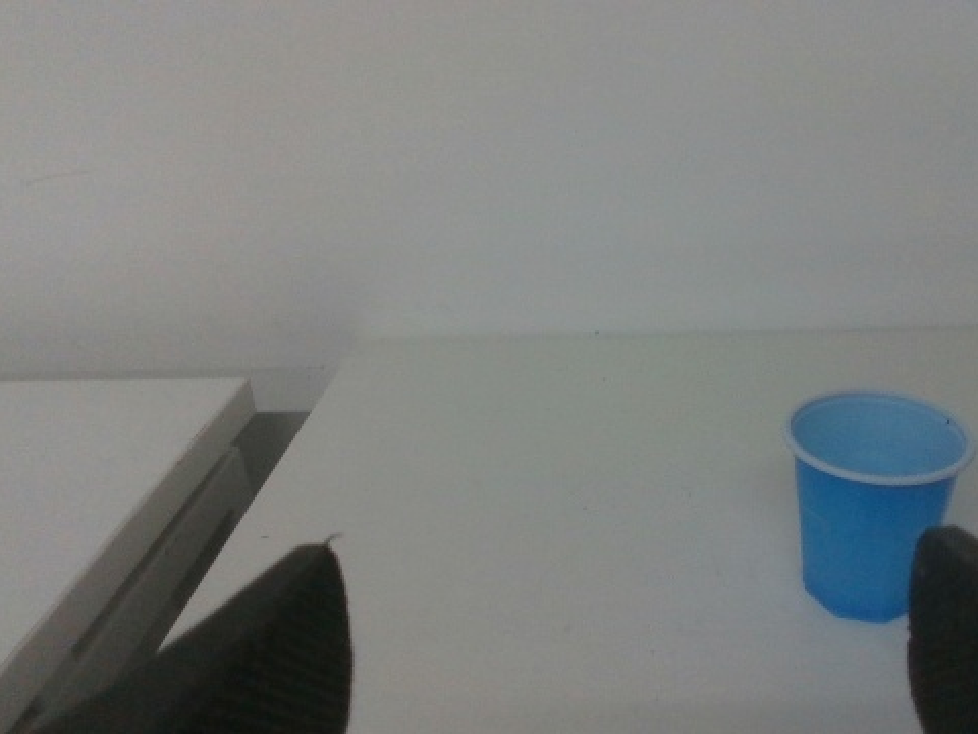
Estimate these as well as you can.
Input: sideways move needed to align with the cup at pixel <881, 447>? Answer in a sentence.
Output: To line the gripper up with the cup at pixel <881, 447>, it needs to move 0.116m to the right.
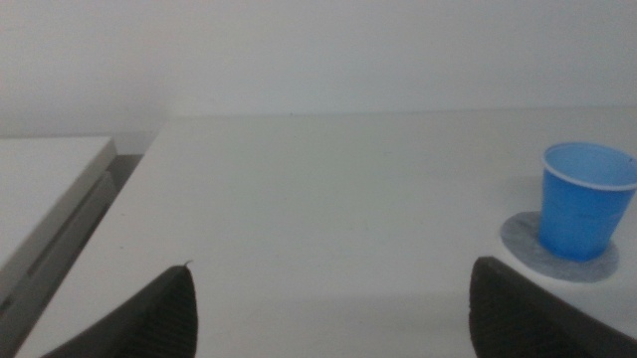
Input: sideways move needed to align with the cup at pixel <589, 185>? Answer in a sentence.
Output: To line the gripper up with the cup at pixel <589, 185>, it needs to move 0.180m to the right.
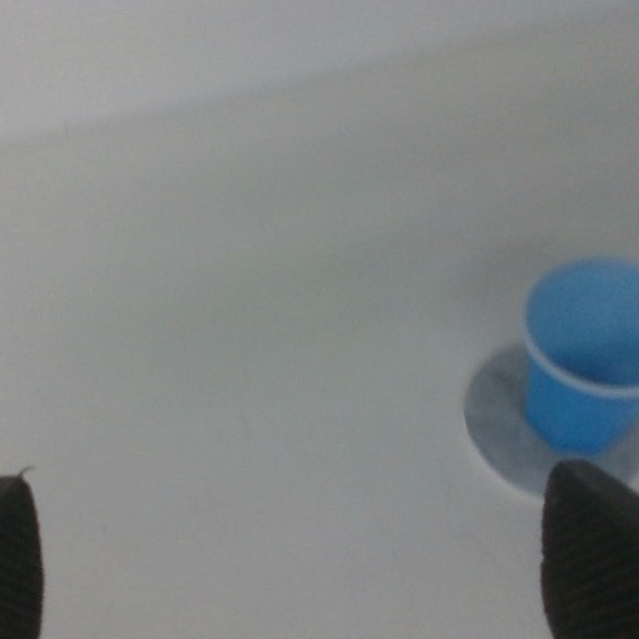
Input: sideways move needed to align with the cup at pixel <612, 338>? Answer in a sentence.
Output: To line the gripper up with the cup at pixel <612, 338>, it needs to move 0.157m to the right.
